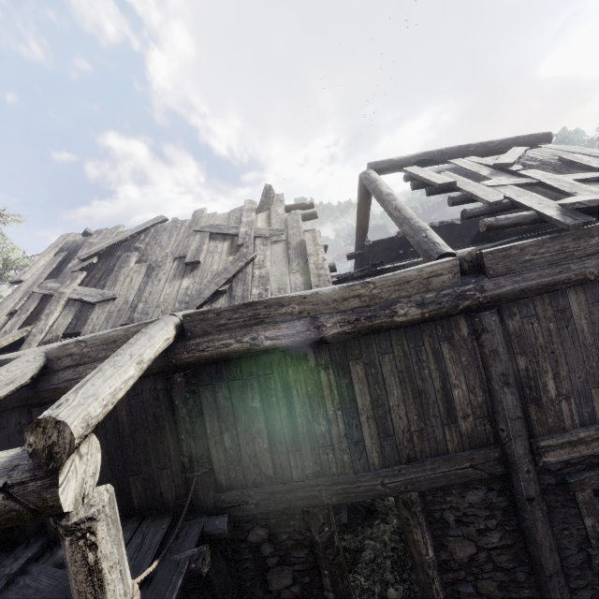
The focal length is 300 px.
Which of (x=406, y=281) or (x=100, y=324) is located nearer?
(x=406, y=281)

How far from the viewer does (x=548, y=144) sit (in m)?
8.21

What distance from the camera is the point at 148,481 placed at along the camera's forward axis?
15.6ft

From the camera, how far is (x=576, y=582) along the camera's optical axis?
451cm

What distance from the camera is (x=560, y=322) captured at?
14.6 feet

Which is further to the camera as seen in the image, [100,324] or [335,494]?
[100,324]

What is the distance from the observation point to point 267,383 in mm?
4695

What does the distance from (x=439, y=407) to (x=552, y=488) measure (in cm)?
203

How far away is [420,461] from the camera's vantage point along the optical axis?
15.0ft

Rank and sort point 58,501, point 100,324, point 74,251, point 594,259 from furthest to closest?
point 74,251 > point 100,324 > point 594,259 > point 58,501

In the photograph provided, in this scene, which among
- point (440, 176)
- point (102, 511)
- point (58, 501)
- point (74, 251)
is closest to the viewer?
point (58, 501)

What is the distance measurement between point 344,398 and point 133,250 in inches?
260

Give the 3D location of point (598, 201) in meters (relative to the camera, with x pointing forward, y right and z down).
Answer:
(4.16, 4.15, -1.36)

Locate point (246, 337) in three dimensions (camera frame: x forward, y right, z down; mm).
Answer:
(4566, -806, 578)

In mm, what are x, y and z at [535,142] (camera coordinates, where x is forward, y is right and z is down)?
(8453, 6670, -4425)

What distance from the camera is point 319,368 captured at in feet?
15.3

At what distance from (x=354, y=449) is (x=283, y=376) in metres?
1.57

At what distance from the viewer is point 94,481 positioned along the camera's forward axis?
2805mm

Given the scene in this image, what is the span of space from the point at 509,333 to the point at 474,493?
97.5 inches

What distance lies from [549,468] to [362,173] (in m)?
7.93

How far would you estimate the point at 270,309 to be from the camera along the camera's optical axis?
4.67m

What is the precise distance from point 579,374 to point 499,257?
6.91 ft

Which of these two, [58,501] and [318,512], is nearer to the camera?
[58,501]
